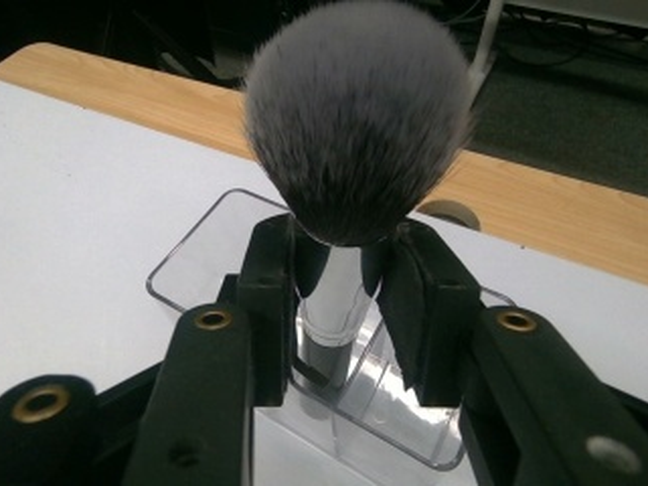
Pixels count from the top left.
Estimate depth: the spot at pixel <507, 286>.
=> 27.5 centimeters
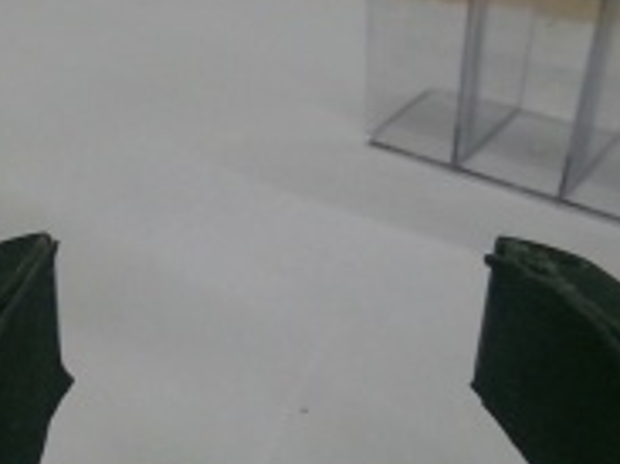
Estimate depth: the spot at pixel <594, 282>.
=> 9.2 centimeters
